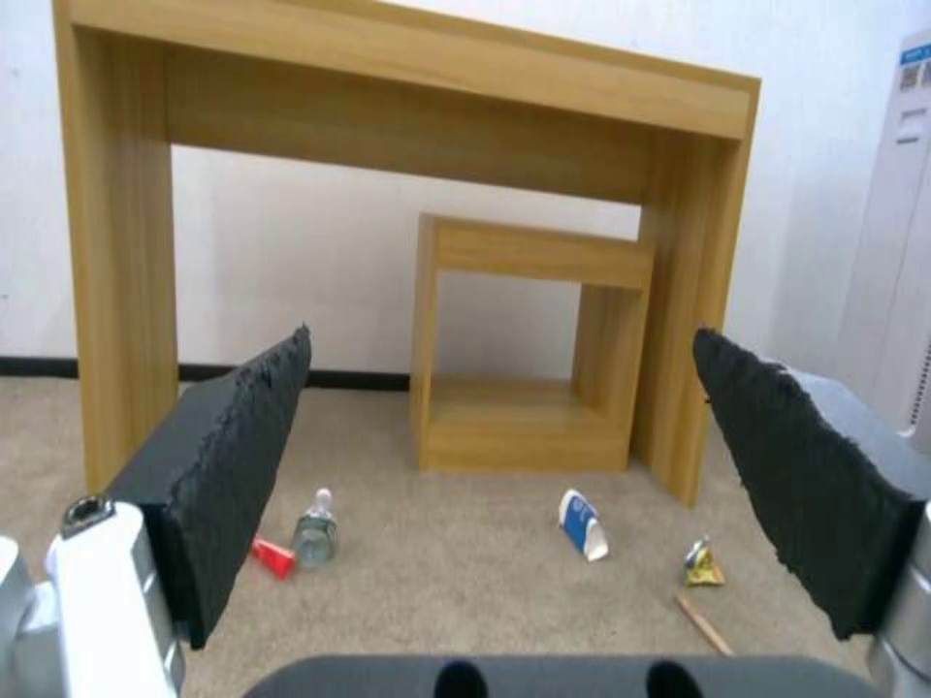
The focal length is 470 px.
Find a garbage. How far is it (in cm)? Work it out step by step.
Pixel: (580, 524)
Opposite edges: (568, 536), (596, 516)
Size in the image = sqrt((596 - 568)^2 + (536 - 516)^2) = 34 px
Physical size: about 7.5 cm
Distance = focal length * physical size / size in the image = 470 * 7.5 / 34 = 103.7 cm
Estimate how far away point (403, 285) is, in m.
1.57
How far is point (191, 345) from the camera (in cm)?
147.1
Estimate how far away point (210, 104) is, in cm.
112.6
